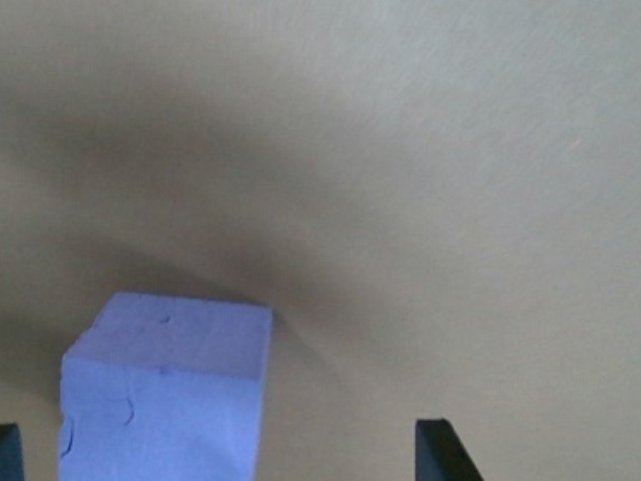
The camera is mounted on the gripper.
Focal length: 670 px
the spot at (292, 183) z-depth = 9.4 inches
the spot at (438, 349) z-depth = 10.2 inches
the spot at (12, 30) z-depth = 8.7 inches
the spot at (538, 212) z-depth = 9.7 inches
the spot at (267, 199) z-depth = 9.5 inches
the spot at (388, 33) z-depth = 8.9 inches
